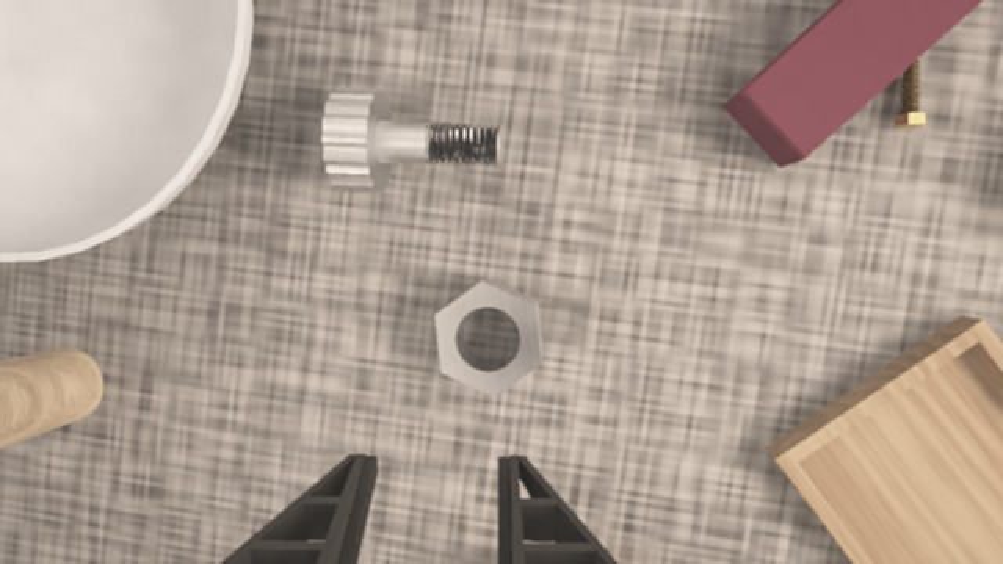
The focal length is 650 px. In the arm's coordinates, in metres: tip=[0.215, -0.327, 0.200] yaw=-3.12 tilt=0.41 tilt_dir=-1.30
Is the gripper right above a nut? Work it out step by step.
Nut: pixel (467, 361)
Spot straight below the gripper: (501, 347)
Gap right in the image ≈ -0.011 m
Gap up in the image ≈ -0.003 m
Image right, in the arm's axes = (cos(yaw), sin(yaw)) = (cos(-3.12), sin(-3.12)) = (-1.000, -0.022)
Image up, in the arm's axes = (-sin(yaw), cos(yaw)) = (0.022, -1.000)
Move = gap right · image right + gap up · image up = -0.011 · (-1.000, -0.022) + (-0.003) · (0.022, -1.000) = (0.011, 0.003) m
Target = tip + move = (0.215, -0.327) + (0.011, 0.003) = (0.226, -0.324) m
Distance to move = √(0.011² + 0.003²) = 0.011 m
Lined up (within 0.02 m)? 0.011 < 0.02, so yes
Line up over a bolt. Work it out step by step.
Bolt: pixel (383, 141)
Spot straight below the gripper: (501, 347)
Gap right in the image ≈ -0.041 m
Gap up in the image ≈ 0.079 m
Image right, in the arm's axes = (cos(yaw), sin(yaw)) = (cos(-3.12), sin(-3.12)) = (-1.000, -0.022)
Image up, in the arm's axes = (-sin(yaw), cos(yaw)) = (0.022, -1.000)
Move = gap right · image right + gap up · image up = -0.041 · (-1.000, -0.022) + 0.079 · (0.022, -1.000) = (0.043, -0.078) m
Target = tip + move = (0.215, -0.327) + (0.043, -0.078) = (0.258, -0.405) m
Distance to move = √(0.043² + (-0.078)²) = 0.089 m
Lined up already (within 0.02 m)? 0.089 ≥ 0.02, so no
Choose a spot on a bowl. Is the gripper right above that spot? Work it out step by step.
Bowl: pixel (108, 112)
Spot straight below the gripper: (501, 347)
Gap right in the image ≈ -0.164 m
Gap up in the image ≈ 0.096 m
Image right, in the arm's axes = (cos(yaw), sin(yaw)) = (cos(-3.12), sin(-3.12)) = (-1.000, -0.022)
Image up, in the arm's axes = (-sin(yaw), cos(yaw)) = (0.022, -1.000)
Move = gap right · image right + gap up · image up = -0.164 · (-1.000, -0.022) + 0.096 · (0.022, -1.000) = (0.166, -0.092) m
Target = tip + move = (0.215, -0.327) + (0.166, -0.092) = (0.381, -0.419) m
Distance to move = √(0.166² + (-0.092)²) = 0.190 m
Lined up (within 0.02 m)? 0.190 ≥ 0.02, so no
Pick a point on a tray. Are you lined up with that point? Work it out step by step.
Tray: pixel (911, 455)
Spot straight below the gripper: (501, 347)
Gap right in the image ≈ 0.160 m
Gap up in the image ≈ -0.037 m
Image right, in the arm's axes = (cos(yaw), sin(yaw)) = (cos(-3.12), sin(-3.12)) = (-1.000, -0.022)
Image up, in the arm's axes = (-sin(yaw), cos(yaw)) = (0.022, -1.000)
Move = gap right · image right + gap up · image up = 0.160 · (-1.000, -0.022) + (-0.037) · (0.022, -1.000) = (-0.161, 0.033) m
Target = tip + move = (0.215, -0.327) + (-0.161, 0.033) = (0.054, -0.294) m
Distance to move = √((-0.161)² + 0.033²) = 0.164 m
Lined up (within 0.02 m)? 0.164 ≥ 0.02, so no
